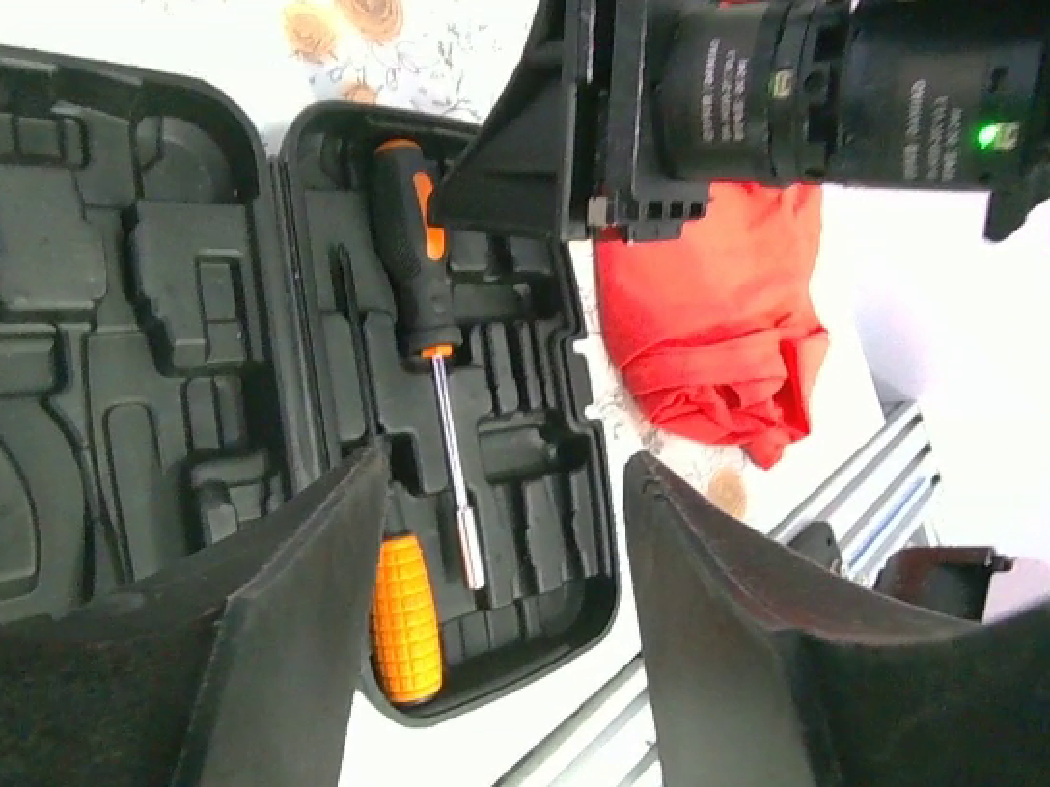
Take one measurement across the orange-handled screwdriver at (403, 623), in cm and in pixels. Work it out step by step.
Actual size ≈ 6.3 cm
Endpoints: (393, 538), (413, 703)
Size in the image = √((413 − 393)² + (703 − 538)²) = 166 px
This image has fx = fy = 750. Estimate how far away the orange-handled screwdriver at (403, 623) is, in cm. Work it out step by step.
Distance = focal length × actual size / size in the image = 750 × 6.3 / 166 = 28.5 cm
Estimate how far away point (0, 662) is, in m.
0.043
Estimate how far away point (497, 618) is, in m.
0.346
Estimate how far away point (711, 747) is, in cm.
8.5
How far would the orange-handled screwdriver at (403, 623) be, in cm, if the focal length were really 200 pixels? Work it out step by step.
Distance = focal length × actual size / size in the image = 200 × 6.3 / 166 = 7.6 cm
